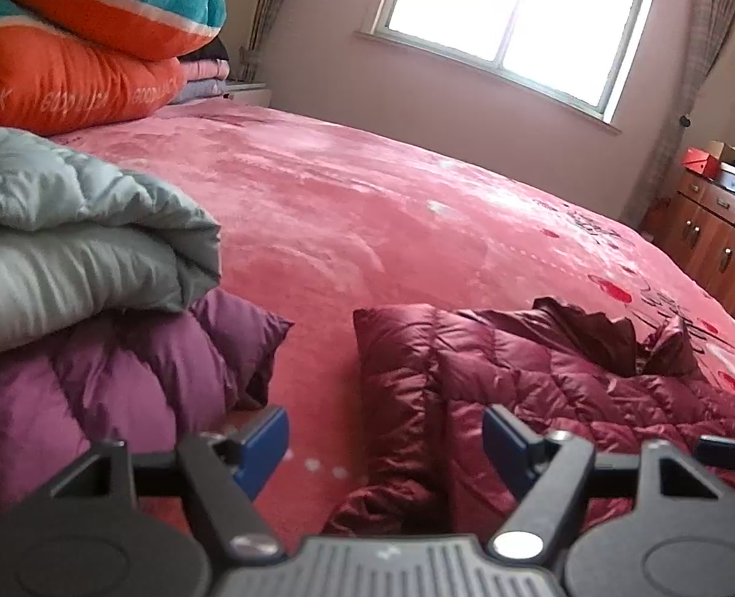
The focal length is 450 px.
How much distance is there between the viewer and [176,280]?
0.232 metres

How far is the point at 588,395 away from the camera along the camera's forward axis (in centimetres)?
27.7

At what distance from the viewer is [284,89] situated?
6.955ft

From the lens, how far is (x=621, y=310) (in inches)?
22.60

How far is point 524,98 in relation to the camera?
200.2 centimetres

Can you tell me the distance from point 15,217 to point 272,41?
7.635ft

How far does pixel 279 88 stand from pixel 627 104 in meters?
1.813

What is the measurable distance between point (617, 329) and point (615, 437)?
0.487 feet

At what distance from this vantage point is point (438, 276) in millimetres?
506

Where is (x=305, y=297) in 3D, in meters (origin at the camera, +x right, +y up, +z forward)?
(-0.056, 0.001, 0.400)

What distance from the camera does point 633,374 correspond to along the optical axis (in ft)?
1.110

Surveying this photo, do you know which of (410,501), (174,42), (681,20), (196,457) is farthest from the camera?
(681,20)

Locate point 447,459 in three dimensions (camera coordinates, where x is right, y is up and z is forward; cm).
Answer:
(3.9, -8.0, 21.2)

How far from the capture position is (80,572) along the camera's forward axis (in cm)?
4.6

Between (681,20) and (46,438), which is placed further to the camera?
(681,20)

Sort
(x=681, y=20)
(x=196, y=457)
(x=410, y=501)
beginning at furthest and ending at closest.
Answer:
1. (x=681, y=20)
2. (x=410, y=501)
3. (x=196, y=457)

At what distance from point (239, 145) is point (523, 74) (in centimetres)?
180.3

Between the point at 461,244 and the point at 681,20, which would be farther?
the point at 681,20

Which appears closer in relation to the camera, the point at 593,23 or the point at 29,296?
the point at 29,296

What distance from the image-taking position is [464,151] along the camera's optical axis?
2.149m

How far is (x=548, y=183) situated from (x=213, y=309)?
2.241 metres

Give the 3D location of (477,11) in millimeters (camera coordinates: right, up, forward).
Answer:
(537, 1454, 1883)

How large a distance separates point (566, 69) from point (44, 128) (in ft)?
7.445
